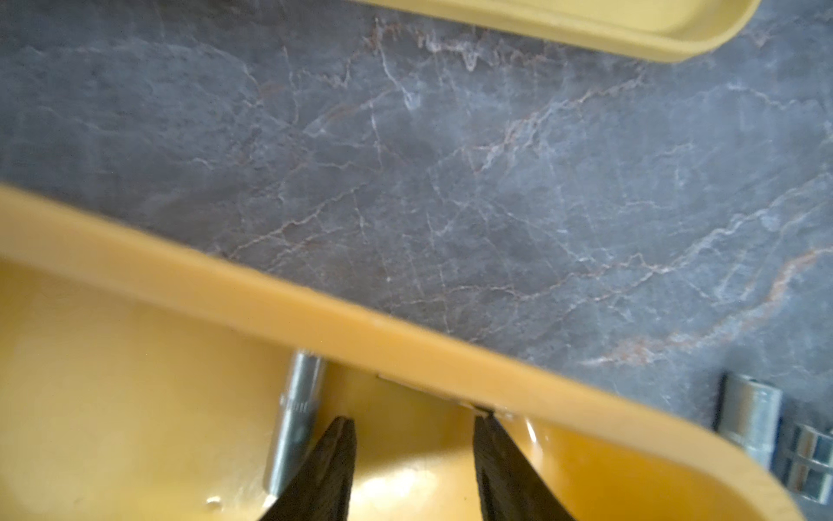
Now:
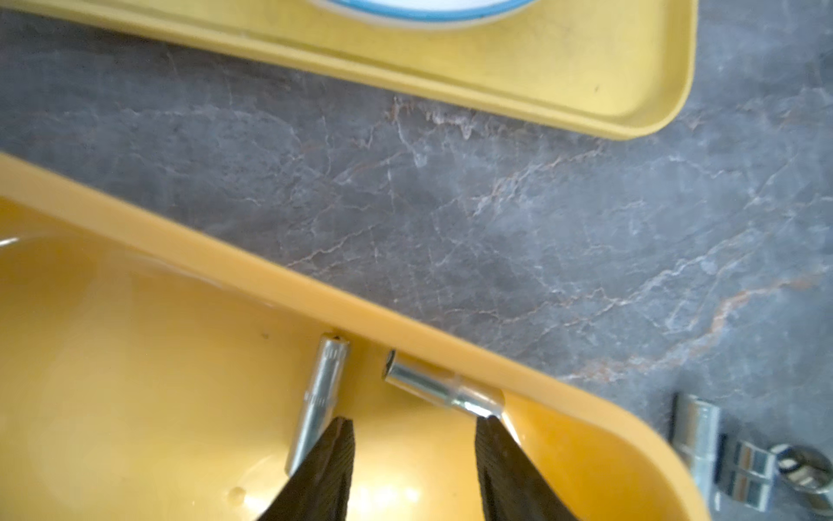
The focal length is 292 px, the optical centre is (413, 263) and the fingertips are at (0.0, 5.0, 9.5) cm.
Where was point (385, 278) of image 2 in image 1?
[374, 252]
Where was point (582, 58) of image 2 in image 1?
out of view
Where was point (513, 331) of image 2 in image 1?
[532, 310]
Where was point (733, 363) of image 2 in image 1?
[794, 336]
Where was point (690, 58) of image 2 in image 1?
out of view
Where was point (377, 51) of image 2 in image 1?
out of view
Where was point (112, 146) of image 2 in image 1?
[14, 98]
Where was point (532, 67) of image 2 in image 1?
out of view
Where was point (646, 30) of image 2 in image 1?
out of view
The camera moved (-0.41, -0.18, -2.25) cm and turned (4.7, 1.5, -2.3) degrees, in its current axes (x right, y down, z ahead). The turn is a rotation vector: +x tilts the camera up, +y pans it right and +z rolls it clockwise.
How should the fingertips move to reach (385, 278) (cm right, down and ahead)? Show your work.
In image 1: (374, 252)
Lens distortion: small
Corrected for the turn = (374, 252) rotated by (-4.7, -1.5, 2.3) degrees = (366, 274)
Shift in x = 366 - 385 = -19 px
Pixels from centre = 366 - 413 = -47 px
Depth = (focal length · move right - pixels from centre · move ahead) / shift = (292 · (-0.41) - (-47) · (-2.25)) / (-19) = (-119.72 - 105.75) / (-19) = -225.47 / (-19) = 11.9 cm
Right of the camera = (x - centre x) · depth / focal length = (385 - 413) · 11.9 / 292 = -1.1 cm
Down from the camera = (y - centre y) · depth / focal length = (278 - 263) · 11.9 / 292 = 0.6 cm
Offset = (right, down, depth) - fingertips = (-1.1, 0.6, 11.9) - (0.0, 5.0, 9.5) = (-1.1, -4.4, 2.4) cm
Would closing now pinch that exact spot? no
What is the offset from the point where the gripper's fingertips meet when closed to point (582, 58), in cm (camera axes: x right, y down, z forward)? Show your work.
In image 1: out of view, so can't triangulate
Depth by eye ≈ 13.6 cm
Right of the camera ≈ 7.9 cm
Down from the camera ≈ -9.0 cm
Offset = (right, down, depth) - fingertips = (7.9, -9.0, 13.6) - (0.0, 5.0, 9.5) = (7.9, -14.0, 4.1) cm
Would closing now pinch that exact spot? no
